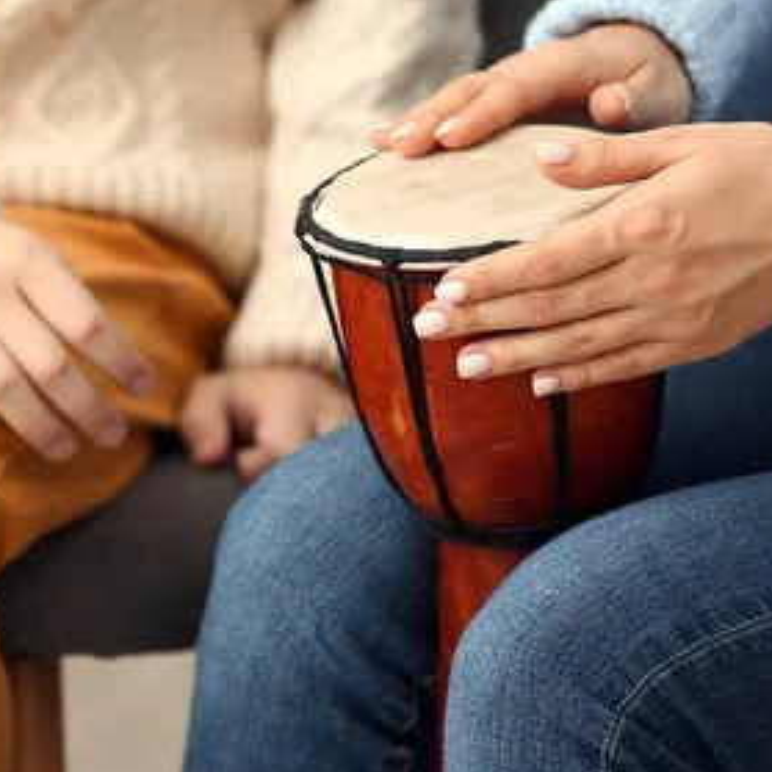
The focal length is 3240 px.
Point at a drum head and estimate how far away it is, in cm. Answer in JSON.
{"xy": [446, 203], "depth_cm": 131.8}
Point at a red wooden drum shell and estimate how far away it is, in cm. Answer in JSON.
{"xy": [485, 421], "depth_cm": 132.8}
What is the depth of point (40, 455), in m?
1.458
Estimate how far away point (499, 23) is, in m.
1.694
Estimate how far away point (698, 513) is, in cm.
130.1
